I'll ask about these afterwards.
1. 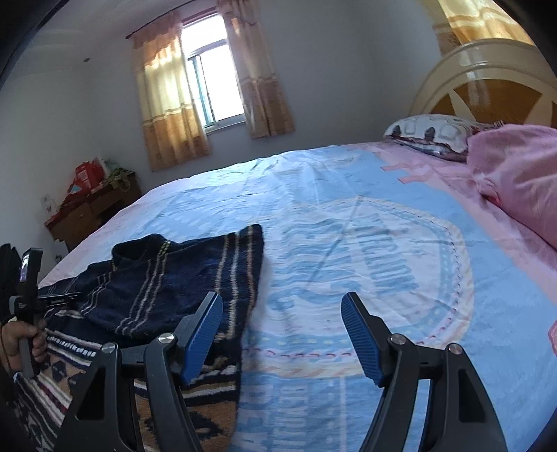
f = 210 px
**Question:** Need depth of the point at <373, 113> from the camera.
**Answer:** roughly 1649 mm

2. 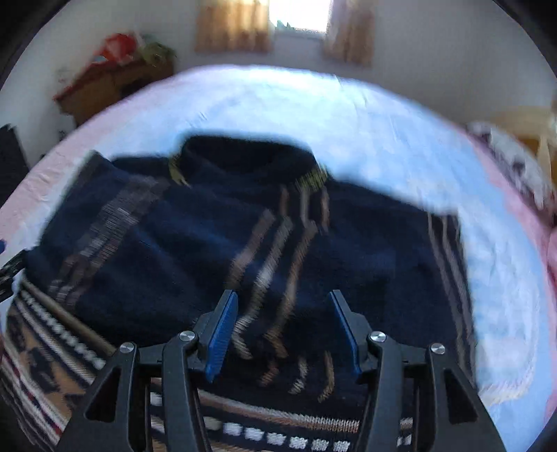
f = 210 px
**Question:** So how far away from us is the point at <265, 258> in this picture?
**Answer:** roughly 145 mm

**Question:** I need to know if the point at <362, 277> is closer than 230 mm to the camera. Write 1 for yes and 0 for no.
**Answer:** 1

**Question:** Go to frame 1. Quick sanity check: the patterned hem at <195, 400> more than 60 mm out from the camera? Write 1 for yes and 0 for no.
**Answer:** 1

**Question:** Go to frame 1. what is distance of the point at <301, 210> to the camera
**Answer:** roughly 391 mm

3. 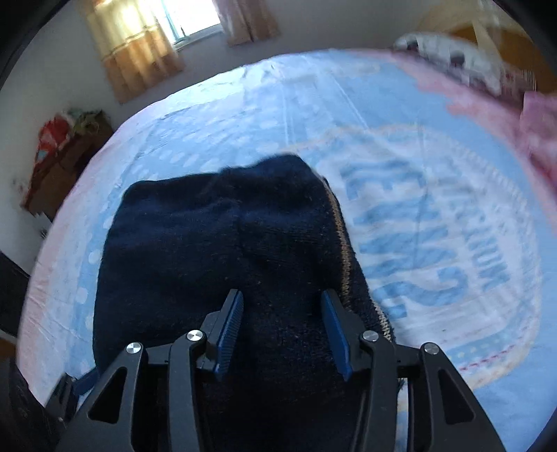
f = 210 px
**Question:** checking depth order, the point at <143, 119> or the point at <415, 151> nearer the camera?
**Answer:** the point at <415, 151>

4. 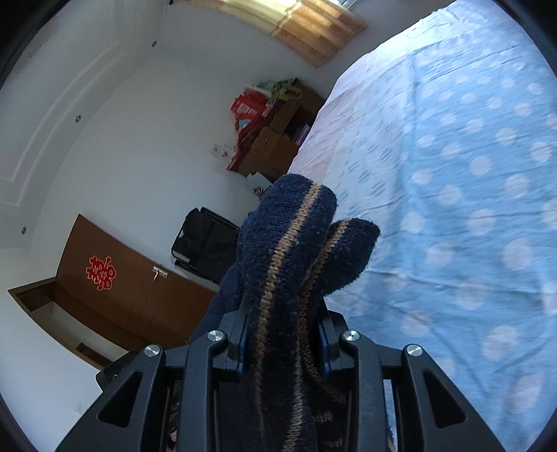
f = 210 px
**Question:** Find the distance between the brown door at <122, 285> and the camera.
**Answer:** roughly 1684 mm

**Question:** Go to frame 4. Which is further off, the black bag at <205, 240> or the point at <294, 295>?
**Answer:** the black bag at <205, 240>

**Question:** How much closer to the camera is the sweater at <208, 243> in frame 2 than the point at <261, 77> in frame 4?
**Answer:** 1822 mm

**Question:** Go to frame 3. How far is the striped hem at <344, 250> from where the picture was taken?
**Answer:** roughly 125 mm

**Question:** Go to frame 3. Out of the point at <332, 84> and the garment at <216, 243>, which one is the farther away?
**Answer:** the point at <332, 84>

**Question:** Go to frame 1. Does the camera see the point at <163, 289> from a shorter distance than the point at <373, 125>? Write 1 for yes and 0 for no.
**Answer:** 1

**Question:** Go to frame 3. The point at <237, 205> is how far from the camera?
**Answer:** roughly 156 mm

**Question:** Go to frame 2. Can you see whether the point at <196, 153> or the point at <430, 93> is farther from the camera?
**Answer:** the point at <430, 93>

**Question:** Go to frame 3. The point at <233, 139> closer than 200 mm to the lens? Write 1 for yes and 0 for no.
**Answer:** 0

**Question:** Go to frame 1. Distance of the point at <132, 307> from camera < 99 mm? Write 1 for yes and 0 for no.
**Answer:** 0

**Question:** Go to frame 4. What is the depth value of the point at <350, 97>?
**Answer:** roughly 614 mm

